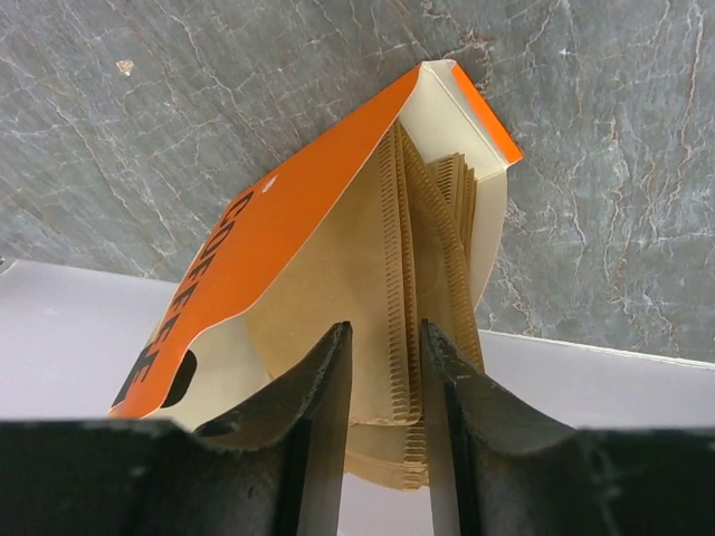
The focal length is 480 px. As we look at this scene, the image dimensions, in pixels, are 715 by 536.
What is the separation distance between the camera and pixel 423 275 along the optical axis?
0.522 ft

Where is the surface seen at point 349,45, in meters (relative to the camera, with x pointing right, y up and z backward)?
(-0.003, 0.078, -0.169)

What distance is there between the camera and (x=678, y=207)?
0.563 feet

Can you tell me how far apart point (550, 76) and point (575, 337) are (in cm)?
14.4

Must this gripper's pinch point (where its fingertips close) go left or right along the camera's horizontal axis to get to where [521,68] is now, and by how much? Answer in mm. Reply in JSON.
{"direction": "right", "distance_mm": 45}

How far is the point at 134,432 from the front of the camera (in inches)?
1.33

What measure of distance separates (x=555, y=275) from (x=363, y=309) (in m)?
0.108

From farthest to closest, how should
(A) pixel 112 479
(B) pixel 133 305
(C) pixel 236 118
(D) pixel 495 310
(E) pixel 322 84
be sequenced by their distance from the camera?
(B) pixel 133 305 > (D) pixel 495 310 > (C) pixel 236 118 > (E) pixel 322 84 > (A) pixel 112 479

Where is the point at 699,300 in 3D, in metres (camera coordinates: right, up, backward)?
(0.151, -0.015, -0.200)

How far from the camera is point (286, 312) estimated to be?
0.610 ft

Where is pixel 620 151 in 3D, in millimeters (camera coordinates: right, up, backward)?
(93, 41, -164)

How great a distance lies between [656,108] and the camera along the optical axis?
149 mm

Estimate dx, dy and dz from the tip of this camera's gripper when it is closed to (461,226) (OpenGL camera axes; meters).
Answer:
(0.029, 0.034, -0.024)

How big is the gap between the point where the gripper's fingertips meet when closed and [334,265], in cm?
3.3

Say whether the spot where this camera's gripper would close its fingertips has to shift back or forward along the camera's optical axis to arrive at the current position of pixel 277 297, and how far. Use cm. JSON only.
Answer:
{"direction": "forward", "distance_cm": 4.0}

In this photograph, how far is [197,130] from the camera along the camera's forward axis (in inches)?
8.79

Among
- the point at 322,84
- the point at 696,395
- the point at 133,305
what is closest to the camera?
the point at 322,84

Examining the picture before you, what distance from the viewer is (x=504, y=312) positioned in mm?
248

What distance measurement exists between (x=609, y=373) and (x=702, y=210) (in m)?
0.157

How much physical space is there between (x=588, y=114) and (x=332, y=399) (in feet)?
0.433

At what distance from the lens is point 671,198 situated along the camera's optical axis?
0.557 feet

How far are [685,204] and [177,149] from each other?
0.221 meters

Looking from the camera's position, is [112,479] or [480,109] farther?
[480,109]

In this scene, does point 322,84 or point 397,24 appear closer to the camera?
point 397,24

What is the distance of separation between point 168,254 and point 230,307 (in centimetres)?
18.2

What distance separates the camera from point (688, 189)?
0.165 m

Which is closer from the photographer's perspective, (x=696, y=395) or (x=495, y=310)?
(x=495, y=310)
